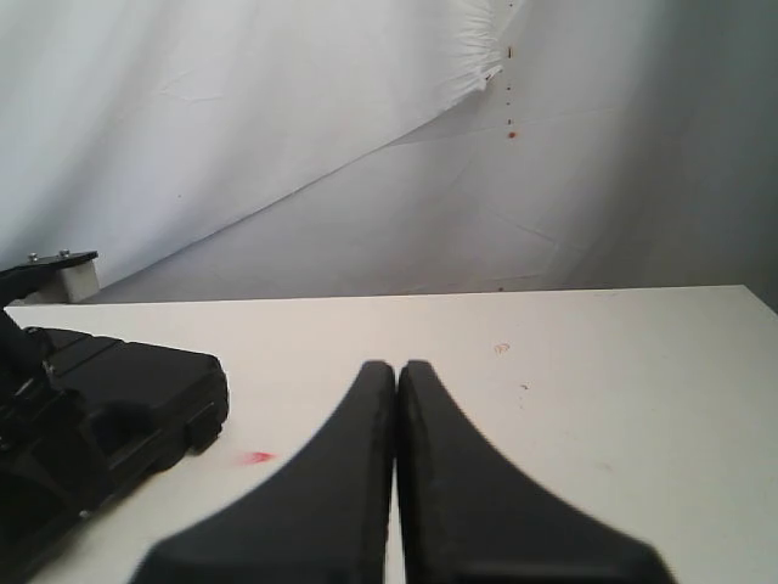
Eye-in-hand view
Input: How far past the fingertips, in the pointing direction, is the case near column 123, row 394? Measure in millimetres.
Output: 279 mm
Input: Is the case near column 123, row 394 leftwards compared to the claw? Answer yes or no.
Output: Yes
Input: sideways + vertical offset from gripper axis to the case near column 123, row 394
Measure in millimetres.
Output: 190 mm to the left and 166 mm down
